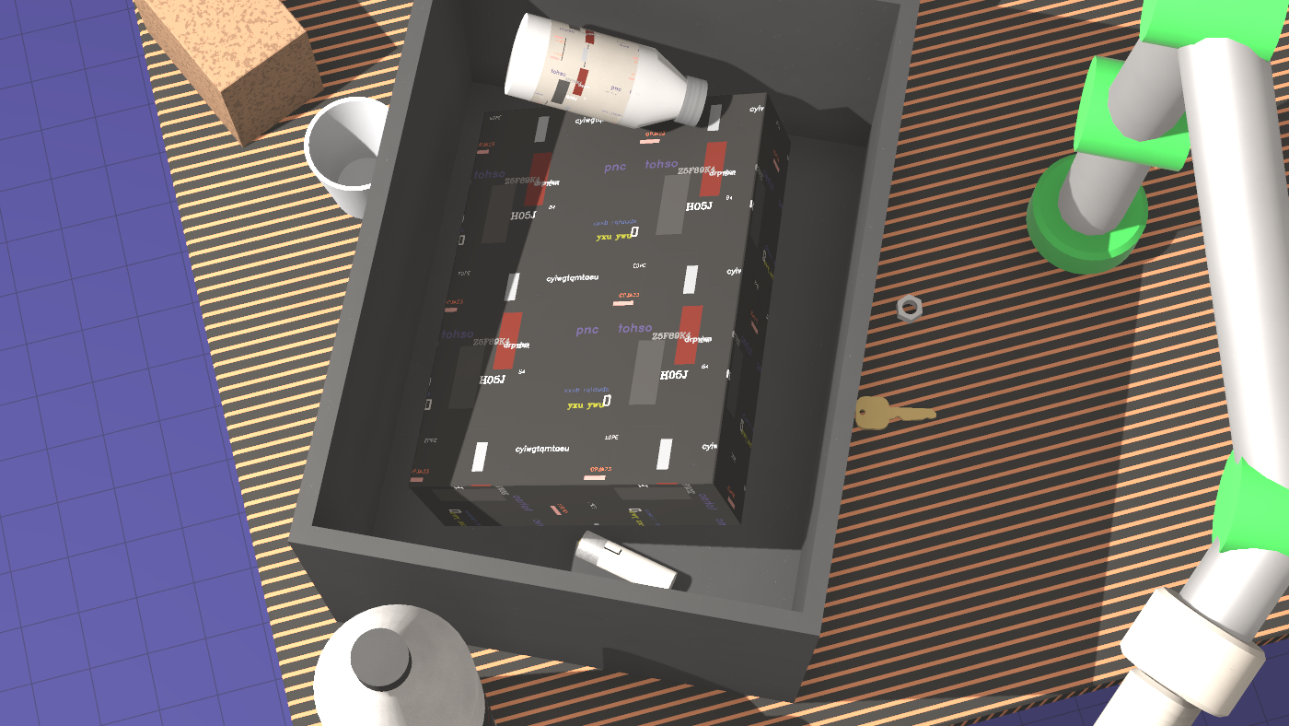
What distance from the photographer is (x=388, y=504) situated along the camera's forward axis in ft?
4.99

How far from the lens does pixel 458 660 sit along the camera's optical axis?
4.082 feet

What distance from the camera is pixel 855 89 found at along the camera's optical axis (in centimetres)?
151.7

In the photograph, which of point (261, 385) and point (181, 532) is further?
point (181, 532)

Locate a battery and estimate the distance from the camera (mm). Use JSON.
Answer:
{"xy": [623, 562], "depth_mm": 1491}

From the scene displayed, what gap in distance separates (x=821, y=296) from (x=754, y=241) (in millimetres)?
146

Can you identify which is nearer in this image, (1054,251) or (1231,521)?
(1231,521)

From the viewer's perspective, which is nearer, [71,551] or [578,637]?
[578,637]

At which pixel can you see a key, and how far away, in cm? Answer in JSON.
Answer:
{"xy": [885, 413], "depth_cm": 154.1}

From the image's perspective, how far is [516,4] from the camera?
1486mm

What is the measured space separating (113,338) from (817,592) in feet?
4.41

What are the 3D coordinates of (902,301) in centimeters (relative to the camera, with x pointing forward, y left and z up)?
(156.0, -17.4, 4.1)

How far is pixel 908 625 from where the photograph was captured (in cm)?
150.0

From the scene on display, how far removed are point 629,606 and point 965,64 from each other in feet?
1.75

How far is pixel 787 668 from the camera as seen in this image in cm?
137.8

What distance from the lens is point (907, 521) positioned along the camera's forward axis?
1521mm

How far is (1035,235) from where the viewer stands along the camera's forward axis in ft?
5.14

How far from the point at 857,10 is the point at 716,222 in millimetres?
155

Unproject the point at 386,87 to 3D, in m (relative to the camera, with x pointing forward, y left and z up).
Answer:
(1.616, 0.180, 0.192)
